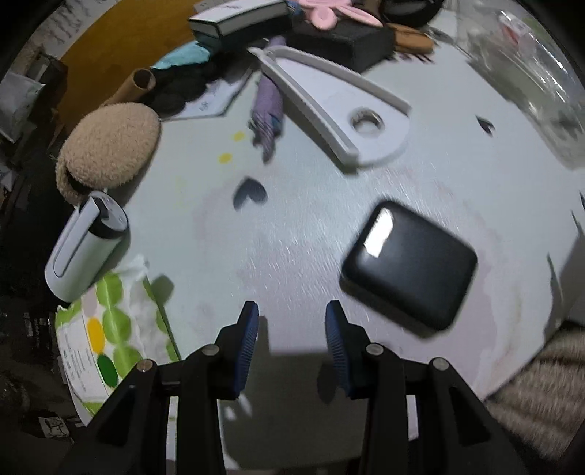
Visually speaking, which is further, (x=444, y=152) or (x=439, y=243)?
(x=444, y=152)

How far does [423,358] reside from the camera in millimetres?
111

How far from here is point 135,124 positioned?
0.524 ft

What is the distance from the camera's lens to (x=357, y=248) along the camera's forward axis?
0.404 feet

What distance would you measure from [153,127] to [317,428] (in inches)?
11.90

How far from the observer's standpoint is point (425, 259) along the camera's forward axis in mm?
110

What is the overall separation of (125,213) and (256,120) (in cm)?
17.4

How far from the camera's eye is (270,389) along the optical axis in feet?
0.416

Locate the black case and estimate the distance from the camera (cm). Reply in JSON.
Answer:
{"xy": [410, 267], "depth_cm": 11.2}

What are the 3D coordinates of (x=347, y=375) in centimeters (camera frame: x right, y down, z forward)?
(2.0, 4.4, 6.8)

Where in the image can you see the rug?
(541, 384)

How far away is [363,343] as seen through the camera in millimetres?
80

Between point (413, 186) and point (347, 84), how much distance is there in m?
0.117

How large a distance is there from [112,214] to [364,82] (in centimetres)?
27.0

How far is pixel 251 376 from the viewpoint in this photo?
0.430 feet

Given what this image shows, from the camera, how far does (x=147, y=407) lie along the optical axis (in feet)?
0.146

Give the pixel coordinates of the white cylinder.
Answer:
[86,245]

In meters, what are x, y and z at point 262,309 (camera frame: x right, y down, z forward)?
(-0.018, 0.038, 0.141)

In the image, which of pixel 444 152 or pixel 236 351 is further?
pixel 444 152

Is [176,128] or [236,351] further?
[176,128]

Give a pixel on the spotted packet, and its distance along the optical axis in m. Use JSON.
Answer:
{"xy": [106, 329], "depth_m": 0.100}

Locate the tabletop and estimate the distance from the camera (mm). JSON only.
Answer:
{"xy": [329, 205], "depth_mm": 149}
